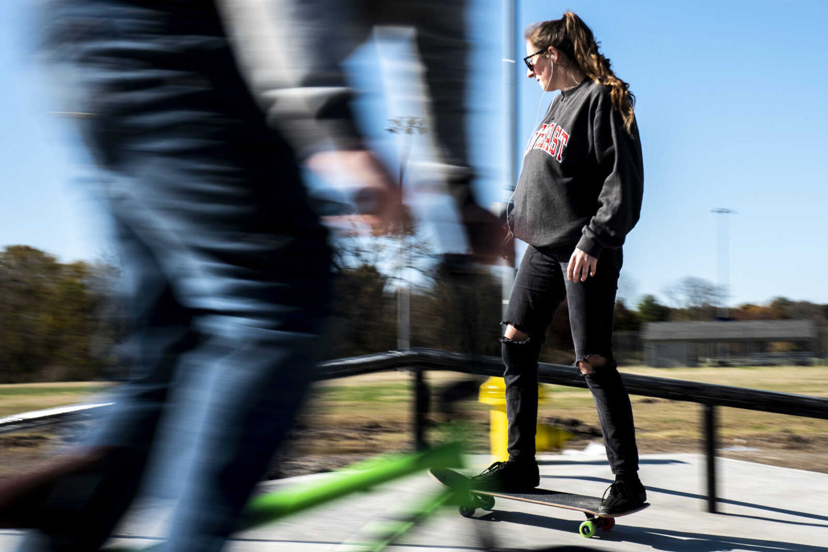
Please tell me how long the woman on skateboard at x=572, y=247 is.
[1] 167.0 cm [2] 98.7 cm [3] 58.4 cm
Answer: 1
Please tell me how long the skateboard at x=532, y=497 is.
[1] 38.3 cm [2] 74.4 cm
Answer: 2
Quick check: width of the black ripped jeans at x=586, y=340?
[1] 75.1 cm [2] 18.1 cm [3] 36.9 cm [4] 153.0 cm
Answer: 3
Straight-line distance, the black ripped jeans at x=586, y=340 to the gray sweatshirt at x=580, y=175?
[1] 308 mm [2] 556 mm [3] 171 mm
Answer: 2
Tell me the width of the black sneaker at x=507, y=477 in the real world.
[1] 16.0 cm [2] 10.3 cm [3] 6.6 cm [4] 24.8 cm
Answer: 2
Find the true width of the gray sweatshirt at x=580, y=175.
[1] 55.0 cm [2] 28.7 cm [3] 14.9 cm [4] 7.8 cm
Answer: 1
